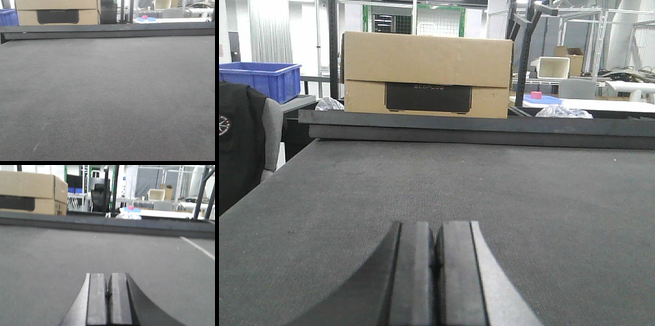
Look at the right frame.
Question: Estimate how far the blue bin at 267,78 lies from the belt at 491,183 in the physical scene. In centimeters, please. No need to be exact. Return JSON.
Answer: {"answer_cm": 123}

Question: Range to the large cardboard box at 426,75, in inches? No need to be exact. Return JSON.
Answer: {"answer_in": 37}

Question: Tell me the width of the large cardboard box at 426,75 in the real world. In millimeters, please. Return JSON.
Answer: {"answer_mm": 216}

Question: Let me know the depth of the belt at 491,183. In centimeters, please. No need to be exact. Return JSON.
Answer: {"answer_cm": 64}

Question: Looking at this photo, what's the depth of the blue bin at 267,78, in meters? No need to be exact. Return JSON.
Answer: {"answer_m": 1.48}

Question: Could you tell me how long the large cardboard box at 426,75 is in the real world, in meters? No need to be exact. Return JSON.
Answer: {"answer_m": 0.47}

